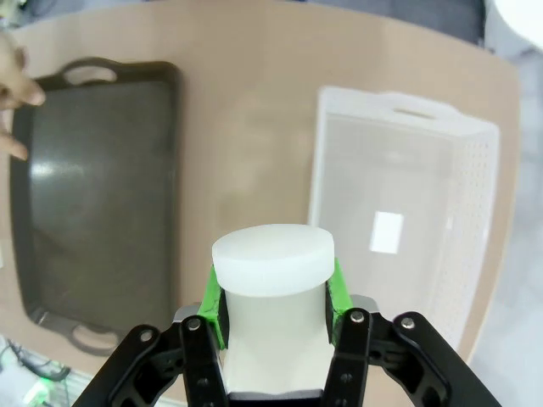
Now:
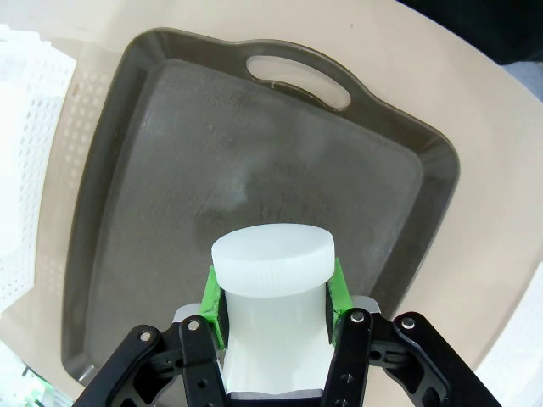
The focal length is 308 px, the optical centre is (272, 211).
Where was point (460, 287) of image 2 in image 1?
[239, 154]
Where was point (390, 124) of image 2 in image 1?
[135, 72]
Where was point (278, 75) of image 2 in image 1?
[81, 77]
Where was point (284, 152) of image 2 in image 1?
[93, 115]
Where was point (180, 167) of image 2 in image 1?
[51, 147]
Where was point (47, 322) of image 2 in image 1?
[14, 291]
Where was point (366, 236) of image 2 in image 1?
[147, 142]
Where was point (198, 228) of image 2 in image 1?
[66, 177]
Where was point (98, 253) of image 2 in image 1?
[26, 218]
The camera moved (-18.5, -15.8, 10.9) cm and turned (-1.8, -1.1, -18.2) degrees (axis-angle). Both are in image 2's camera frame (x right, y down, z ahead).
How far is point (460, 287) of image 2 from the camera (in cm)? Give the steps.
Same point in image 1: (239, 154)
Lens distortion: too large to triangulate
Depth ≈ 24.7 cm
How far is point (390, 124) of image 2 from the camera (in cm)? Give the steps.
Same point in image 1: (135, 72)
Lens distortion: too large to triangulate
Depth ≈ 21.0 cm
